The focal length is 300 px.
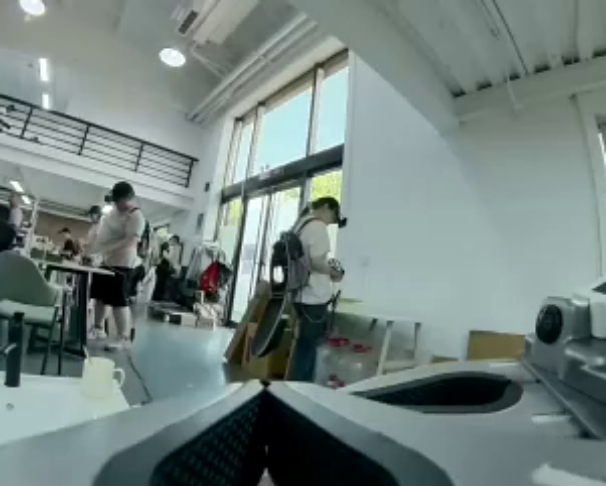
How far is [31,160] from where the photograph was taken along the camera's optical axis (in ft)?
14.187

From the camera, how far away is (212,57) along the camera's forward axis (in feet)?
17.581

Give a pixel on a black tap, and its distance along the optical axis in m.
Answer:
(11,361), 0.539 m

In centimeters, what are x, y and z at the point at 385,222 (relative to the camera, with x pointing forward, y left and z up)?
(290.3, -79.6, 19.1)

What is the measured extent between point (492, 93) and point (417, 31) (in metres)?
0.904

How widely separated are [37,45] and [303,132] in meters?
5.932

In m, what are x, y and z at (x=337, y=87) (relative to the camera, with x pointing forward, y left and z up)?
(4.249, -0.551, 2.312)

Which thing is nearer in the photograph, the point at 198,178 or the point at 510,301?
the point at 510,301

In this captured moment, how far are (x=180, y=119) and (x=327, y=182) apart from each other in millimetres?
4533

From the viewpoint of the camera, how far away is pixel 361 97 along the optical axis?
11.128ft

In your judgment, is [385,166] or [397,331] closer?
[397,331]

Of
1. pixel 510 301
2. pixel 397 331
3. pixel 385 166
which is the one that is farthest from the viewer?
pixel 385 166

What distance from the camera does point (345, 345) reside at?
2354mm

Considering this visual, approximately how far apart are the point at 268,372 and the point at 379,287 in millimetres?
1275

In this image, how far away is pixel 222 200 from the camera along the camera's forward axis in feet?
19.806

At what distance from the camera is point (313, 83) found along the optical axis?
4.578 metres

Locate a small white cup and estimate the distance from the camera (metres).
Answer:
[101, 376], 0.665 metres

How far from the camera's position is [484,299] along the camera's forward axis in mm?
2134

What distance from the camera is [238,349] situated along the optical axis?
3.020 m
